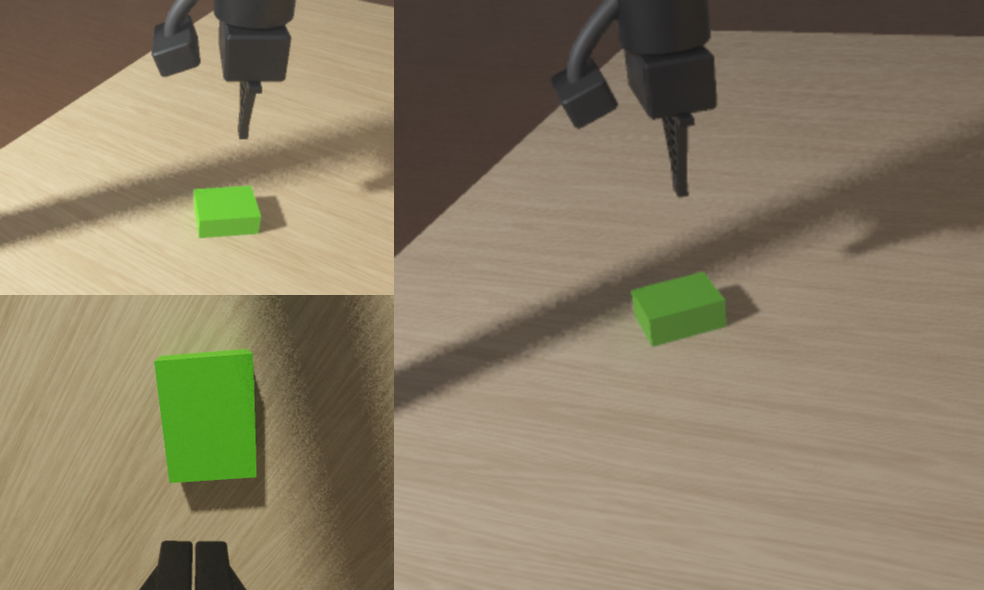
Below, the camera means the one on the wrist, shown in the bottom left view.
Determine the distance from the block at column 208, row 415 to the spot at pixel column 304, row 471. 8.3cm
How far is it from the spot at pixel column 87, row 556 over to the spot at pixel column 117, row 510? 4.5cm
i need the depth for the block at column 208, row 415 18.2cm
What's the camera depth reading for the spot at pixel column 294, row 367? 20.1cm
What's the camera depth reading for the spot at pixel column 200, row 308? 19.2cm
